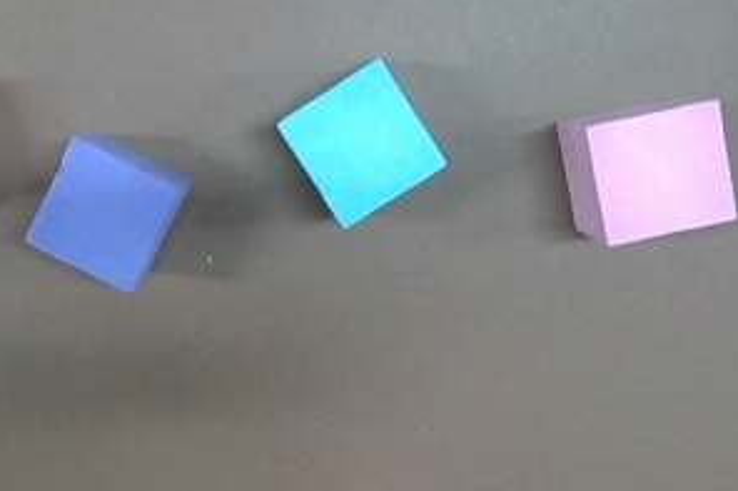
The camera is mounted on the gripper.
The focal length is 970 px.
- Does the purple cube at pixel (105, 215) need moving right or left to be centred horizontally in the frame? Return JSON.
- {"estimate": "right"}
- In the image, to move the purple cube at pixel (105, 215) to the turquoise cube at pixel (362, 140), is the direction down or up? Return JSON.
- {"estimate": "up"}
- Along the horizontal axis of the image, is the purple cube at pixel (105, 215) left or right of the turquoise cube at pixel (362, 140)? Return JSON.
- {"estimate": "left"}
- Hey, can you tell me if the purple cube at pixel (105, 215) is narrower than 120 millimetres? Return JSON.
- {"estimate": true}
